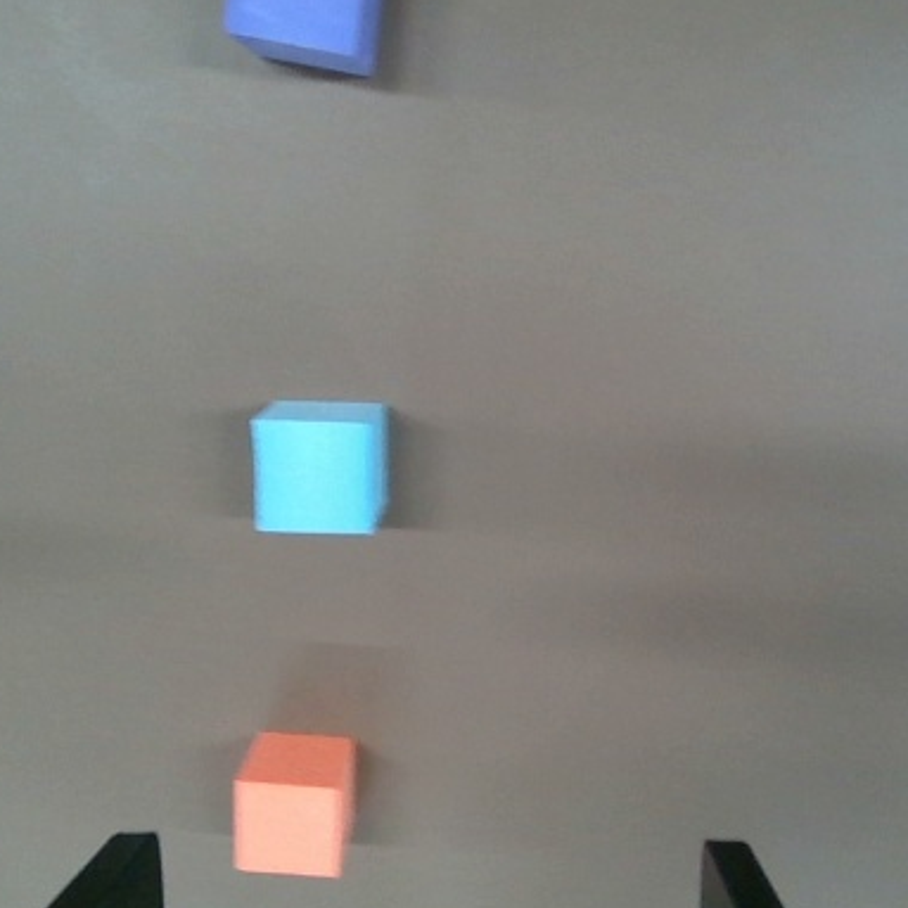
How far ahead of your fingertips is the blue block @ (x=297, y=5), counting only the way the gripper faces (centimeters)?
Answer: ~28.9 cm
How far must the end effector travel sideways and vertically to aim directly at the blue block @ (x=297, y=5) (centimeters)?
Answer: 8.0 cm to the left; 26.7 cm up
